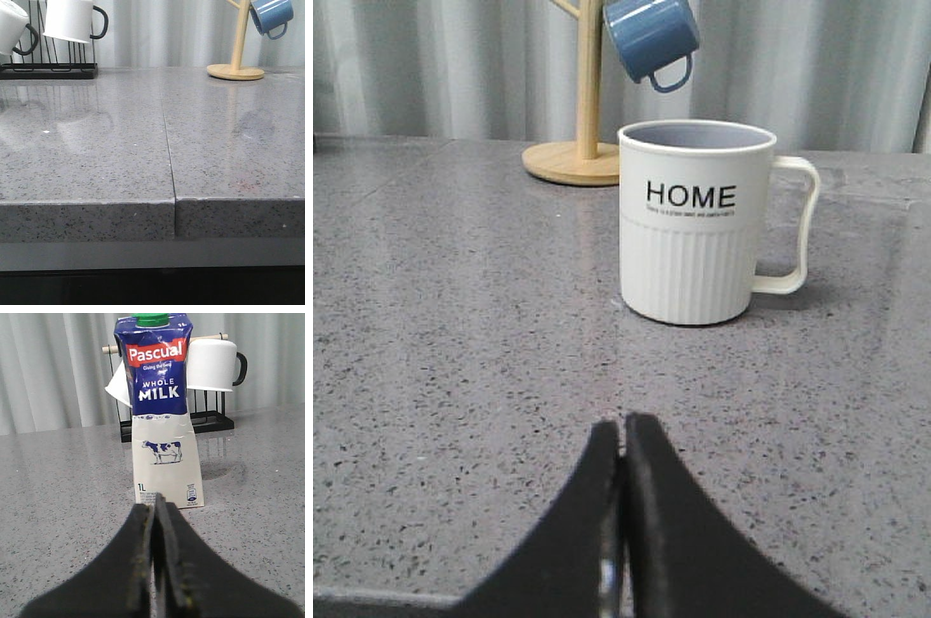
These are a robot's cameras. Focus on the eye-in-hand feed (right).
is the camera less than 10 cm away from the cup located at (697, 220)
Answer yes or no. No.
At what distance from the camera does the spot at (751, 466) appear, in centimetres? 23.5
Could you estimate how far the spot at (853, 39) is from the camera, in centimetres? 69.4
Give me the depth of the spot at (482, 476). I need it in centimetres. 22.8
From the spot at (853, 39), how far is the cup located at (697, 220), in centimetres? 51.7
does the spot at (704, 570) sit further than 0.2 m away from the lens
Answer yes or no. No.
